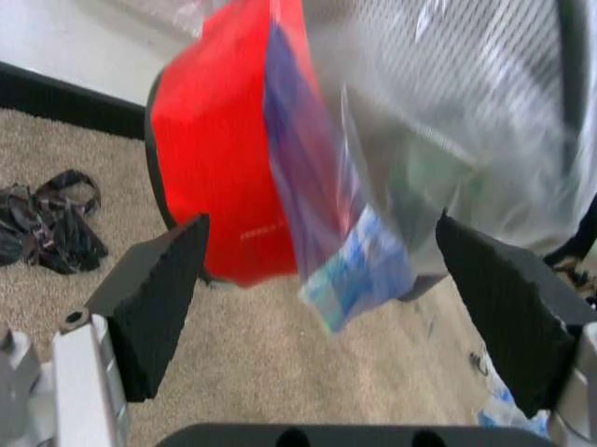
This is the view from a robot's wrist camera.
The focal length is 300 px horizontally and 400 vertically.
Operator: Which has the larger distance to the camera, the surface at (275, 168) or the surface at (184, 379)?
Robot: surface at (184, 379)
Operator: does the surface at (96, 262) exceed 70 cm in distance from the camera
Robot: Nope
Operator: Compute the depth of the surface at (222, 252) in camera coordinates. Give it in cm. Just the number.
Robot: 23.2
